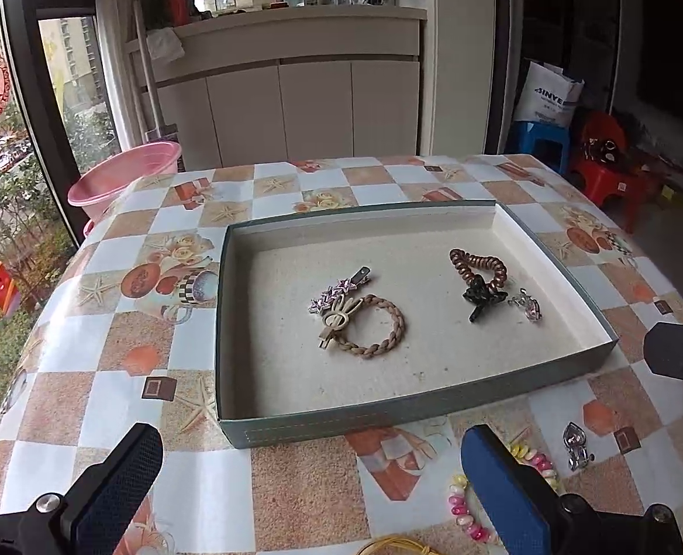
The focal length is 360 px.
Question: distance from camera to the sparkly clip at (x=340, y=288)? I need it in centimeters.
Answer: 29.1 cm

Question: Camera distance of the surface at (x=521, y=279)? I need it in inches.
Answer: 12.6 in

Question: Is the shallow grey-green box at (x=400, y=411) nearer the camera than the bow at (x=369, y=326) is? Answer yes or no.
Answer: yes

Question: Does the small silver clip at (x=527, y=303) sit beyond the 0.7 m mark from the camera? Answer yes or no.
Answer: no

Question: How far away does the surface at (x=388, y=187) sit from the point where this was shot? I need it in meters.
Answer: 0.468 m

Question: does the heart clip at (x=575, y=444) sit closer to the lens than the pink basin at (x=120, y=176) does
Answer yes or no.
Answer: yes

